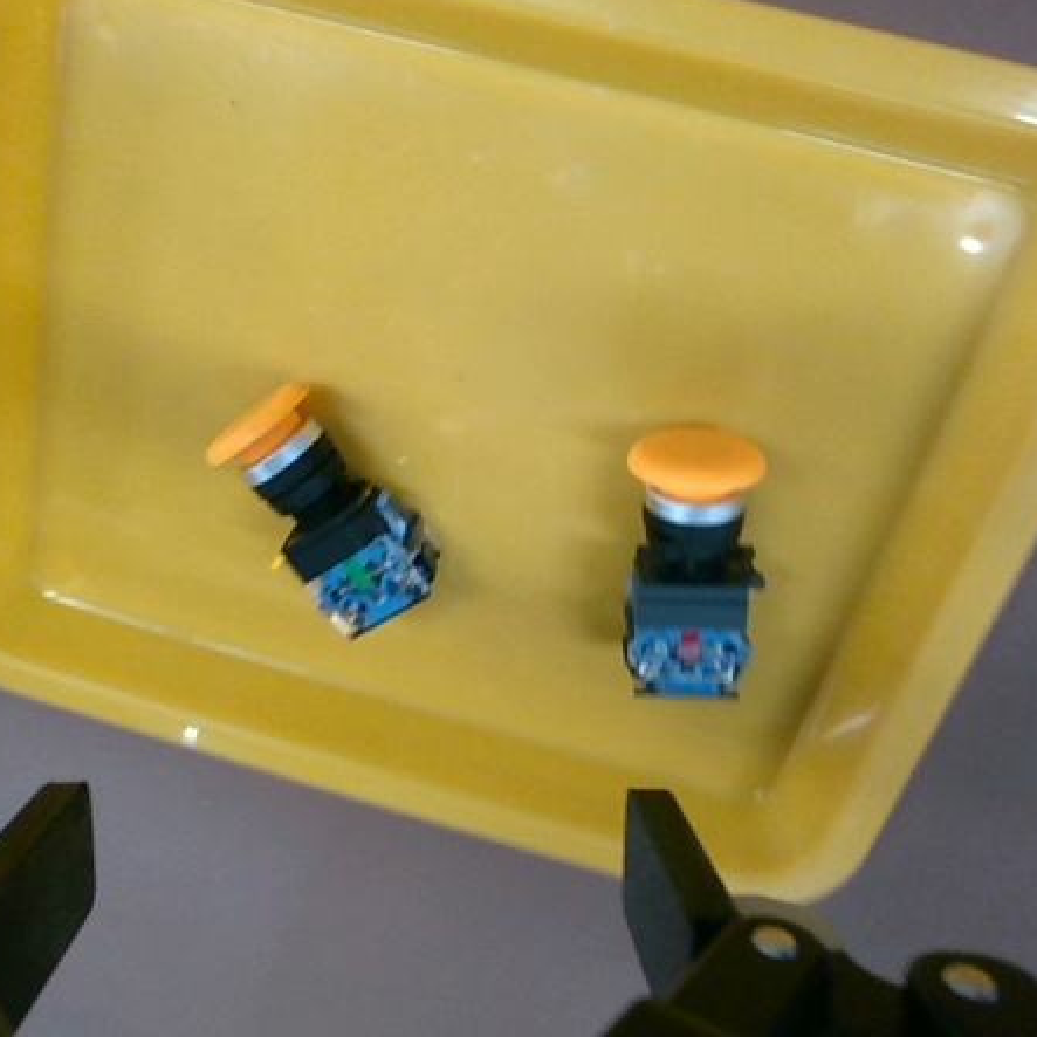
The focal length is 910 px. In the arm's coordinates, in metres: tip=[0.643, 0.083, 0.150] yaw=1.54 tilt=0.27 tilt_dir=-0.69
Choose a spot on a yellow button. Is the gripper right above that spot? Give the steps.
Yellow button: at (694, 464)
Spot straight below the gripper: (466, 512)
Error right in the image ≈ 0.068 m
Error up in the image ≈ 0.028 m
Image right, in the arm's axes = (cos(yaw), sin(yaw)) = (cos(1.54), sin(1.54)) = (0.031, 1.000)
Image up, in the arm's axes = (-sin(yaw), cos(yaw)) = (-1.000, 0.031)
Move = error right * image right + error up * image up = 0.068 * (0.031, 1.000) + 0.028 * (-1.000, 0.031) = (-0.026, 0.069) m
Goal = tip + move = (0.643, 0.083) + (-0.026, 0.069) = (0.617, 0.152) m
Distance to move = sqrt((-0.026)^2 + 0.069^2) = 0.074 m
Lined up (within 0.02 m)? 0.074 >= 0.02, so no
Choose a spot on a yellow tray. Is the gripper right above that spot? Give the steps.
Yellow tray: at (544, 207)
Spot straight below the gripper: (466, 512)
Error right in the image ≈ 0.023 m
Error up in the image ≈ 0.098 m
Image right, in the arm's axes = (cos(yaw), sin(yaw)) = (cos(1.54), sin(1.54)) = (0.031, 1.000)
Image up, in the arm's axes = (-sin(yaw), cos(yaw)) = (-1.000, 0.031)
Move = error right * image right + error up * image up = 0.023 * (0.031, 1.000) + 0.098 * (-1.000, 0.031) = (-0.097, 0.026) m
Goal = tip + move = (0.643, 0.083) + (-0.097, 0.026) = (0.546, 0.109) m
Distance to move = sqrt((-0.097)^2 + 0.026^2) = 0.100 m
Lined up (within 0.02 m)? 0.100 >= 0.02, so no
